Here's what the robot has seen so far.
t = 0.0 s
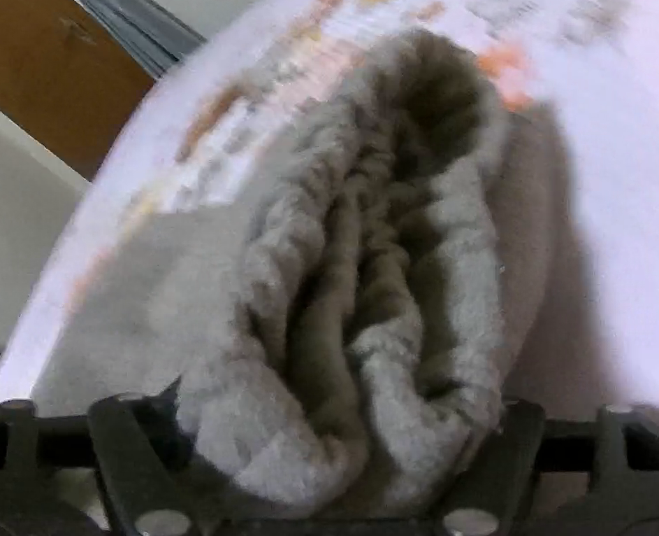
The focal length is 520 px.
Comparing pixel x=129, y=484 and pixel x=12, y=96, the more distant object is pixel x=12, y=96.
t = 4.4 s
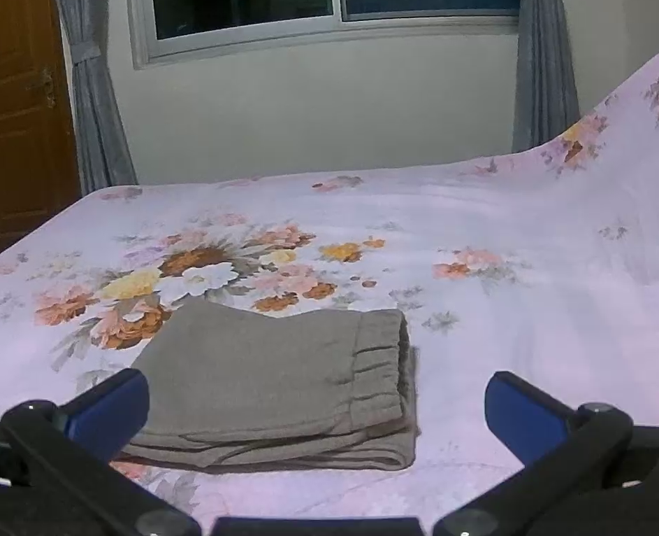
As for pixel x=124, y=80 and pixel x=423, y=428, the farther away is pixel x=124, y=80.
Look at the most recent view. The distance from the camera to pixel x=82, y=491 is 6 centimetres.
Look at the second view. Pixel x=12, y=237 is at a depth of 236 centimetres.
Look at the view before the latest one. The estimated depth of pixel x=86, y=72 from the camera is 205 centimetres.
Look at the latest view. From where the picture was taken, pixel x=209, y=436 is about 43 centimetres away.
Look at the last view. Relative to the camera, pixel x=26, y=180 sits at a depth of 224 centimetres.
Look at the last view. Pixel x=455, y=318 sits 64 centimetres from the camera.
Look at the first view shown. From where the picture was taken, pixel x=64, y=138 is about 238 centimetres away.
